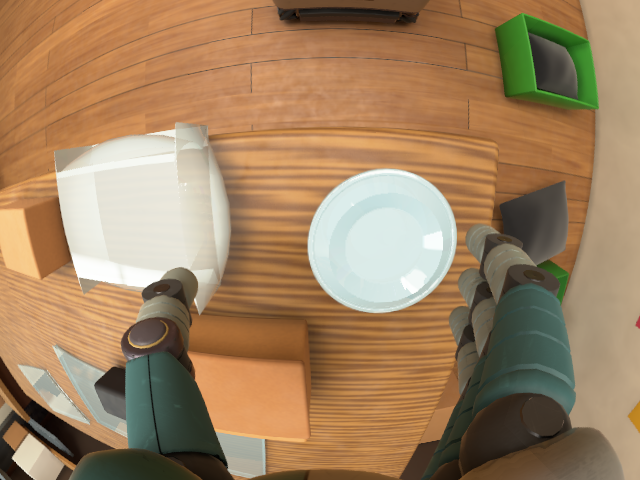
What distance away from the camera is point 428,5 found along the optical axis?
2.516 feet

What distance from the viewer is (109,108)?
3.066 ft

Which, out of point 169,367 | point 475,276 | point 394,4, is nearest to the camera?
point 169,367

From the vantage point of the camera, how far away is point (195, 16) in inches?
31.61

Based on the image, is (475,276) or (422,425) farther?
(422,425)

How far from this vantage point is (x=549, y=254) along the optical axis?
0.96 m

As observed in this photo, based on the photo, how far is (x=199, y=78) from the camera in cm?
90.8

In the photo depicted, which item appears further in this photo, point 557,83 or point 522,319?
point 557,83

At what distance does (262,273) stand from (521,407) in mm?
347

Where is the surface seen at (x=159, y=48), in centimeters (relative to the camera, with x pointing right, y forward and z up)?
(-71.4, 84.8, 85.2)

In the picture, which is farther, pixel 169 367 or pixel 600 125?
pixel 600 125

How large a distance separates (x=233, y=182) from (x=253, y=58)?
866 mm

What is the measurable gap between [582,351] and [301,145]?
1866mm

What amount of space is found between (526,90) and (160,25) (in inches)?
61.90

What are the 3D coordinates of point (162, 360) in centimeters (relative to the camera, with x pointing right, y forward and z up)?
(-7.0, 9.9, -5.4)

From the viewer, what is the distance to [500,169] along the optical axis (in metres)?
0.99

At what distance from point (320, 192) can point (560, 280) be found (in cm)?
147.5

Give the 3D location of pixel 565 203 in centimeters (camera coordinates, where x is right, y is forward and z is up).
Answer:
(113.8, 88.9, 16.9)

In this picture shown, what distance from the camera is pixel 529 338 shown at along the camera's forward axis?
6.0cm

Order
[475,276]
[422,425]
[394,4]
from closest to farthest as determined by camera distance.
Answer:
[475,276] < [422,425] < [394,4]

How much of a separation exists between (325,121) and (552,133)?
43.90 inches

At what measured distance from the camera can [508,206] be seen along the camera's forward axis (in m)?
0.94

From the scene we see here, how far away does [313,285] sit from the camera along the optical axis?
0.37 m
